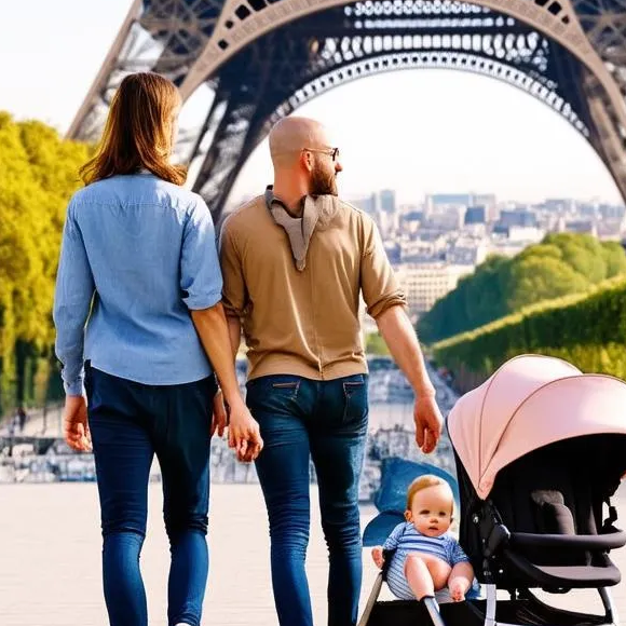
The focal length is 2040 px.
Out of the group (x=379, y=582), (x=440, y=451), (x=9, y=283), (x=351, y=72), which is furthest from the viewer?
(x=351, y=72)

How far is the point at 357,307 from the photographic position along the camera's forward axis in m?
5.73

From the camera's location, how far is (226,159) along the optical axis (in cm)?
5950

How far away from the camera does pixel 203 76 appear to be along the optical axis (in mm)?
50948

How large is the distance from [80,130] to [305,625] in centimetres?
4656

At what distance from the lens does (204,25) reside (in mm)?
52526

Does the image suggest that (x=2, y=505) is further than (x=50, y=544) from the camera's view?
Yes

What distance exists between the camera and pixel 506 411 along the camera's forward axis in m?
5.40

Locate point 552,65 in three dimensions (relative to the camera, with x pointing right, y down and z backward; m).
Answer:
(6.96, -7.21, -59.33)

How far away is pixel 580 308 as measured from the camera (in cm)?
3702

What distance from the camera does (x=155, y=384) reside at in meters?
5.57

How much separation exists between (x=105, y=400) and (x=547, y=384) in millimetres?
1209

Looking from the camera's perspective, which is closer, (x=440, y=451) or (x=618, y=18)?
(x=440, y=451)

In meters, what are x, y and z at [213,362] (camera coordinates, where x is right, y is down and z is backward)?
(-0.27, 0.13, -5.60)

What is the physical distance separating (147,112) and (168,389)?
2.51ft

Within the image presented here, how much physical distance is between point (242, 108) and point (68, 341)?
179 feet

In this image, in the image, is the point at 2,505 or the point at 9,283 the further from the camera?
the point at 9,283

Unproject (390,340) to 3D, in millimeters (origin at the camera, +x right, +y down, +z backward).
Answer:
(213, 76, -5644)

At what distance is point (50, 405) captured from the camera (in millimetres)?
55499

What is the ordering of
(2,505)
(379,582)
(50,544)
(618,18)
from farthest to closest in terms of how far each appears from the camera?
(618,18) > (2,505) > (50,544) > (379,582)

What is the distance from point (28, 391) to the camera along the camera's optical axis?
4770cm

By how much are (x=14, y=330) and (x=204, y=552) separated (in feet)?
113

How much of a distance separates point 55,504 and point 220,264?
1077 centimetres
